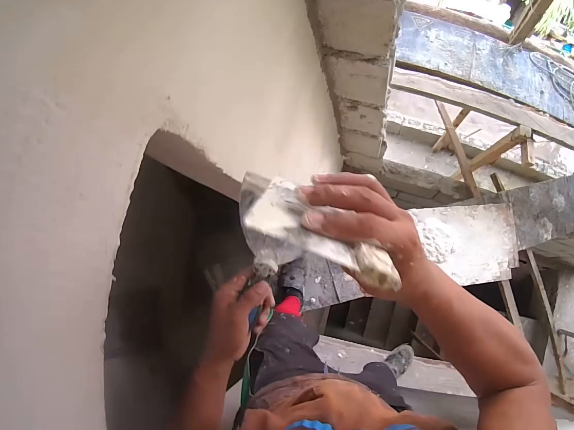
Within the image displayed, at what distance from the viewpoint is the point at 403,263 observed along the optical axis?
0.830 feet

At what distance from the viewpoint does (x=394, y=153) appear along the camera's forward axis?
8.471 ft

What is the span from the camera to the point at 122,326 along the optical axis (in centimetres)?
159.0

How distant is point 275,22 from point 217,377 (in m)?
0.497

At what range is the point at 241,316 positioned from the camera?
0.395 m

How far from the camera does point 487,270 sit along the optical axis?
121.3 centimetres

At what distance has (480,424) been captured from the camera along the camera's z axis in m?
0.249

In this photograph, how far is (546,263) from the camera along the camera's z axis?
195.6cm

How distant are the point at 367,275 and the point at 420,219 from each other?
4.054ft

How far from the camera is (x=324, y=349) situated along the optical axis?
1.297 metres

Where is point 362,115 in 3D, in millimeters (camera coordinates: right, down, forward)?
(228, -318, 942)

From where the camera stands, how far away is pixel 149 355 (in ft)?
5.910

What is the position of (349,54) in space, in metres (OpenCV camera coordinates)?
(0.128, -0.375, 0.657)

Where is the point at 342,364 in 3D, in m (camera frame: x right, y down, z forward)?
(0.237, 0.690, 1.330)

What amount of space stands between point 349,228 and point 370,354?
1.248 meters
